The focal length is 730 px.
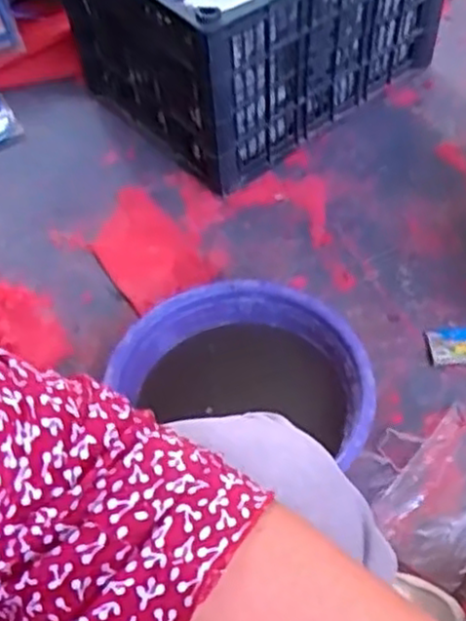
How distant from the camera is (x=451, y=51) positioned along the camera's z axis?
4.344 feet

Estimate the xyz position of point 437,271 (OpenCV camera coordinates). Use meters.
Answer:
(0.300, -0.057, 1.047)

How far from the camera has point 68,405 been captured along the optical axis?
308 mm

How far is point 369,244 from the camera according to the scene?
108.3cm

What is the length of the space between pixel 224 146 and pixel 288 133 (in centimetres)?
16.0

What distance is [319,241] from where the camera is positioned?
3.484ft

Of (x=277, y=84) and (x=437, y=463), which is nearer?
(x=437, y=463)

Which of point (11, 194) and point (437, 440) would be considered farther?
point (11, 194)

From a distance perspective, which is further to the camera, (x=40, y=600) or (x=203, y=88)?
(x=203, y=88)

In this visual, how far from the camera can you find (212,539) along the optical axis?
0.903 ft

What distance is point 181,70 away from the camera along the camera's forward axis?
3.439ft

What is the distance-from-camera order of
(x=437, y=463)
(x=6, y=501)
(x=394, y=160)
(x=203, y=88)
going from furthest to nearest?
(x=394, y=160), (x=203, y=88), (x=437, y=463), (x=6, y=501)

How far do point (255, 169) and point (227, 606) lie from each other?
99.5 centimetres

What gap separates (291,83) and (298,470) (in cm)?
83.7

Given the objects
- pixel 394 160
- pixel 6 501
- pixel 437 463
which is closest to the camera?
pixel 6 501

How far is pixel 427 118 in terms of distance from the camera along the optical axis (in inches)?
48.48

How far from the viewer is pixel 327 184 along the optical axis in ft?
3.773

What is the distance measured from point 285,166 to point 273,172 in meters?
0.025

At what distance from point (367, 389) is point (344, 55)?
0.577m

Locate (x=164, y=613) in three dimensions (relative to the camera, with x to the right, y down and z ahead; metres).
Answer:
(-0.025, 0.113, 0.266)

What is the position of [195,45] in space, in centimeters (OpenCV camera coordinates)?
(-4.1, -32.5, 96.2)

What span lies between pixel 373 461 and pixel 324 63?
0.601 metres

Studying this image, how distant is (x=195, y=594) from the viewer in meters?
0.264
